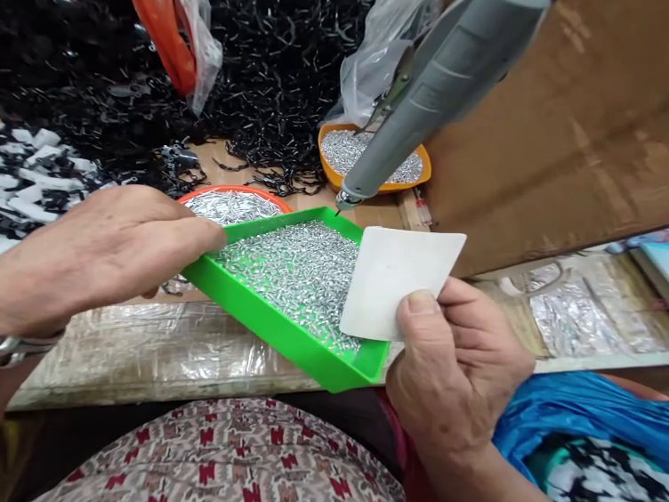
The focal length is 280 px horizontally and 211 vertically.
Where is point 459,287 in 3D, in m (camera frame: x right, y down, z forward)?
(0.067, 0.028, 0.169)

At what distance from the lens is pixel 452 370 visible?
146mm

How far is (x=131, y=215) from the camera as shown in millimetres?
107

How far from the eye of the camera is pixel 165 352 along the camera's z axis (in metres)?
0.246

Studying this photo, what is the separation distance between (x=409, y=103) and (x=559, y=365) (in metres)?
0.433

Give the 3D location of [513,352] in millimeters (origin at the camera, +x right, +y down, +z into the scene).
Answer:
(87, 68, 154)

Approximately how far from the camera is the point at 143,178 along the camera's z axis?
31.3 centimetres

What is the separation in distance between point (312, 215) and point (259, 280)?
17.8cm

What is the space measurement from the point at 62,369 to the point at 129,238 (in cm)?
25.7

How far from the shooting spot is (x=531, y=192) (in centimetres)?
30.2

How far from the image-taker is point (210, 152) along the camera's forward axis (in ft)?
1.288

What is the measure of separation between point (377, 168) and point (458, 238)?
10.5 centimetres

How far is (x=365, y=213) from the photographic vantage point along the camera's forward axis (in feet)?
1.378

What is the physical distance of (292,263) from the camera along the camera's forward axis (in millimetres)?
236

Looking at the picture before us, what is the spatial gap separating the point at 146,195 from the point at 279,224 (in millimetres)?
166

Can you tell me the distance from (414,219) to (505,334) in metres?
0.286

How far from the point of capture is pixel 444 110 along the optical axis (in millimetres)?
180

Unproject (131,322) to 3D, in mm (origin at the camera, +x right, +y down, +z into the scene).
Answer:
(-210, 99, 250)
